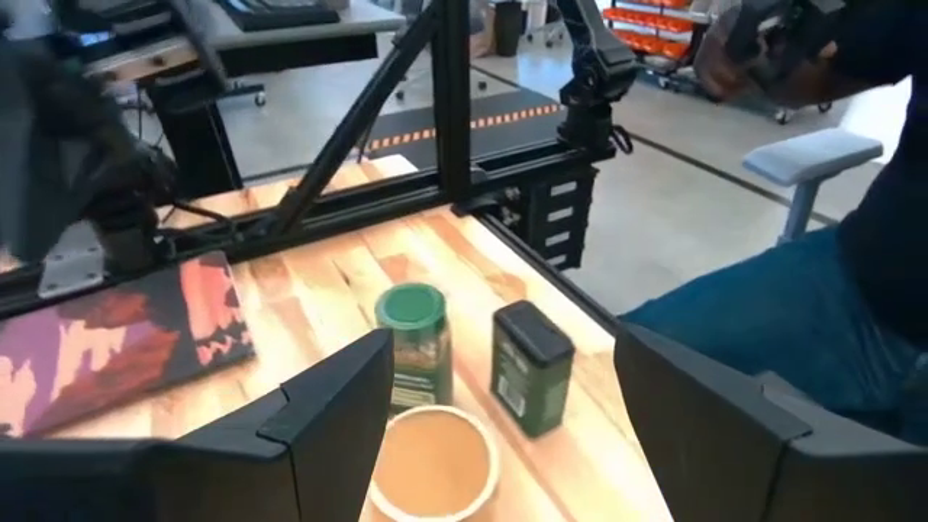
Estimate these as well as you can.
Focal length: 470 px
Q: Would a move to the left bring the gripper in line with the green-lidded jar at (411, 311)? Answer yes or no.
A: yes
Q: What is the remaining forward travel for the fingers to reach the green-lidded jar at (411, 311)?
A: 0.167 meters
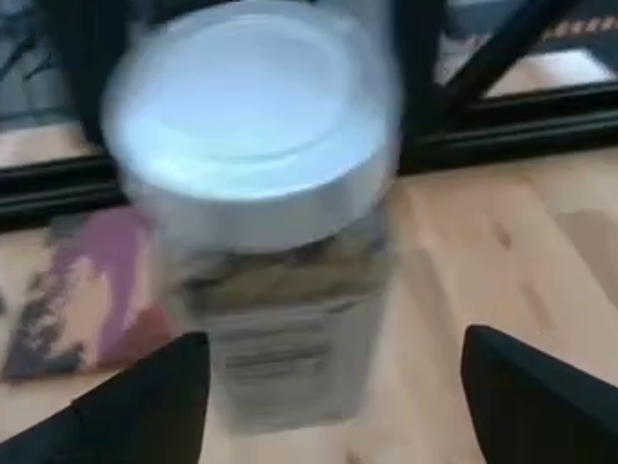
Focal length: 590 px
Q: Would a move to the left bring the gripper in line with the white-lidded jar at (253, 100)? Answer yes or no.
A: yes
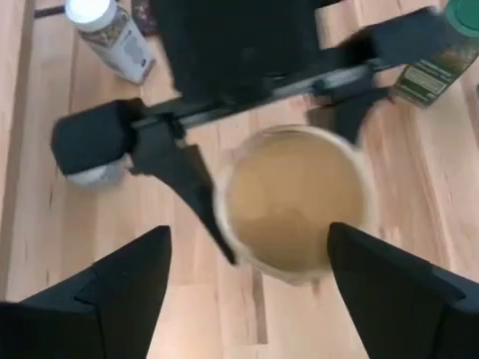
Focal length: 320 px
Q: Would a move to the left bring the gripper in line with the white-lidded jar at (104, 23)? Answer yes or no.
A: yes
